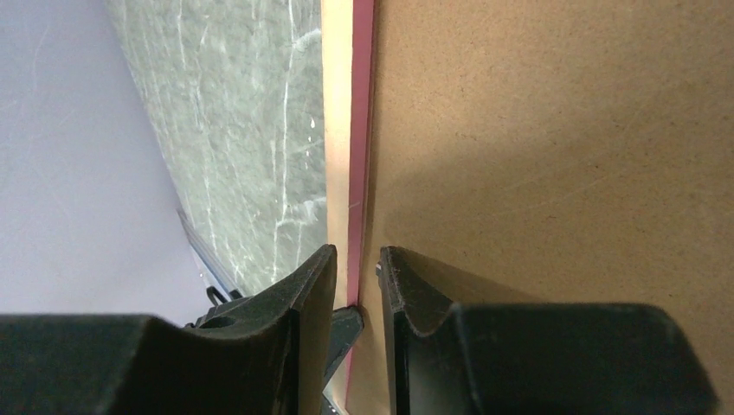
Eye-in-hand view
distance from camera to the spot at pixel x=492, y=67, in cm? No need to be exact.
about 9 cm

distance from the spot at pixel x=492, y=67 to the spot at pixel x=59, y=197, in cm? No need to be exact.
about 61 cm

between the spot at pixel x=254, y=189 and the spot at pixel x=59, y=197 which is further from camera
the spot at pixel x=59, y=197

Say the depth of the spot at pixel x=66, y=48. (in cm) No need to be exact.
about 43 cm

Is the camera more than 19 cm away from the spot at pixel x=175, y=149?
yes

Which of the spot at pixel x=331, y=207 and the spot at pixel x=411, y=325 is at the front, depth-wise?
the spot at pixel x=411, y=325

